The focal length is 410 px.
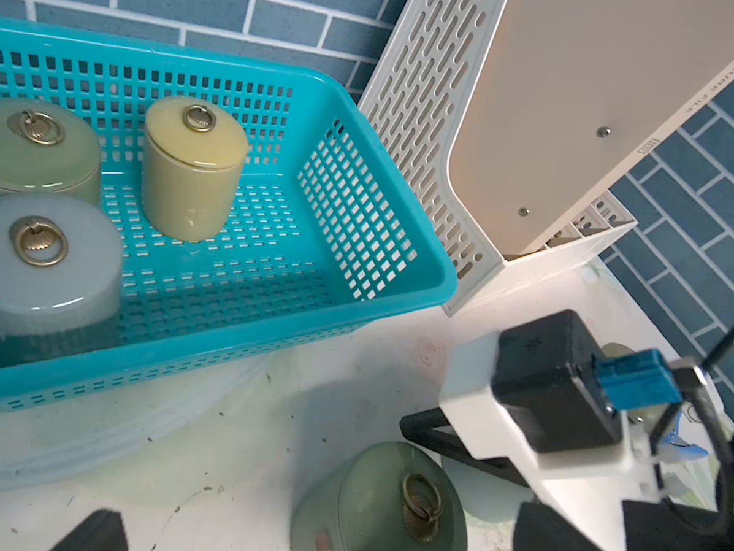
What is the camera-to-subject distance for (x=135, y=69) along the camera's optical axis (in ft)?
1.03

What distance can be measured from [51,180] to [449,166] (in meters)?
0.36

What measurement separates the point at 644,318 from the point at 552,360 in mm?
644

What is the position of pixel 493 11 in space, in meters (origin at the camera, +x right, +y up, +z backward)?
(0.106, 0.213, -0.372)

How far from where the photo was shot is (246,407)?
30.3 centimetres

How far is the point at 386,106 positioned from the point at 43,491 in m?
0.45

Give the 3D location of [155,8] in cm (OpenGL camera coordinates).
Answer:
(-19.7, 23.0, -36.0)

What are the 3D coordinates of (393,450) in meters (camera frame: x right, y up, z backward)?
(0.013, -0.095, -0.242)

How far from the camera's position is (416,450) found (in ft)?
0.82

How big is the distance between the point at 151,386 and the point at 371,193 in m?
0.24

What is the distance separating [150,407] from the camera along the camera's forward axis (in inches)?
10.61

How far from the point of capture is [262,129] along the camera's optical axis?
41.6 centimetres

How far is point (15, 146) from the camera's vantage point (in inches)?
8.83

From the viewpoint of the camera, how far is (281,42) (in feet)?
1.47

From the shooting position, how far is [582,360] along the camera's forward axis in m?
0.14

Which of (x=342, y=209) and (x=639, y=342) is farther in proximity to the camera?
(x=639, y=342)

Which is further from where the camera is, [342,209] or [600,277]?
[600,277]

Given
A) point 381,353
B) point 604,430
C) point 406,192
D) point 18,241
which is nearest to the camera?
point 604,430

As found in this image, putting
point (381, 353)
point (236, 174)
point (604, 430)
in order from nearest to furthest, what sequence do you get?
point (604, 430) → point (236, 174) → point (381, 353)

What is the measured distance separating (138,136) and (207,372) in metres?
0.21

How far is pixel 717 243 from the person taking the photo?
651 mm

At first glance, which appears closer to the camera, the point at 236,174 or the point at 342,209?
the point at 236,174

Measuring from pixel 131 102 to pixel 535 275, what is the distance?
1.565 ft
